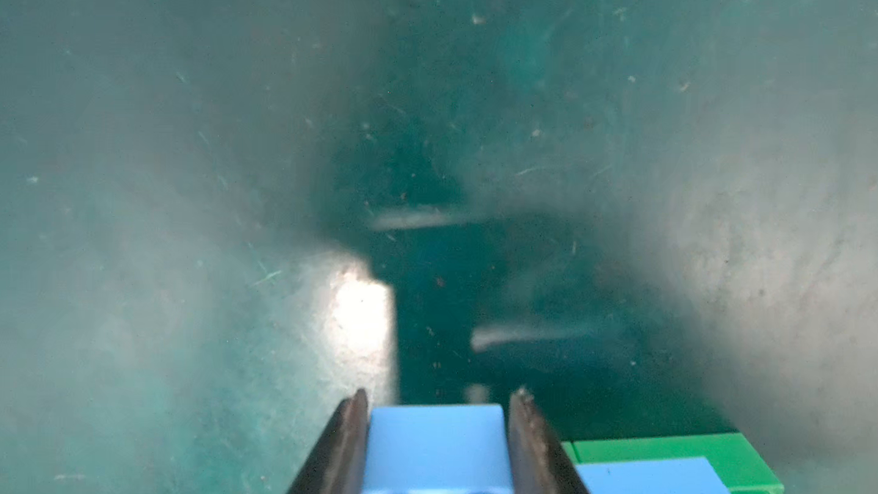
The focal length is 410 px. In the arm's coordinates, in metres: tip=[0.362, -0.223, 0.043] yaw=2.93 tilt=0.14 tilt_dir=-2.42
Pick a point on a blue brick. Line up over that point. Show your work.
Blue brick: at (434, 450)
Where the gripper would land: (443, 429)
Error right in the picture ~ -0.002 m
Error up in the picture ~ 0.002 m
Picture right, in the arm's axes = (cos(yaw), sin(yaw)) = (cos(2.93), sin(2.93)) = (-0.978, 0.210)
Picture up, in the arm's axes = (-sin(yaw), cos(yaw)) = (-0.210, -0.978)
Move = error right * picture right + error up * picture up = -0.002 * (-0.978, 0.210) + 0.002 * (-0.210, -0.978) = (0.002, -0.002) m
Target = tip + move = (0.362, -0.223) + (0.002, -0.002) = (0.364, -0.225) m
Length of the move = sqrt(0.002**2 + (-0.002)**2) = 0.003 m
Lined up already (within 0.02 m)? 0.003 < 0.02, so yes
